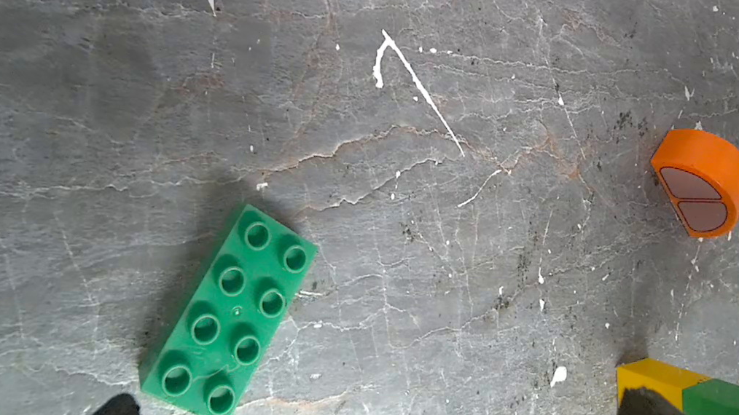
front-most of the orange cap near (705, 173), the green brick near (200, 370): green brick
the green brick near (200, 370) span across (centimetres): 3.1
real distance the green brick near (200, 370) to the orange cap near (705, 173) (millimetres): 292
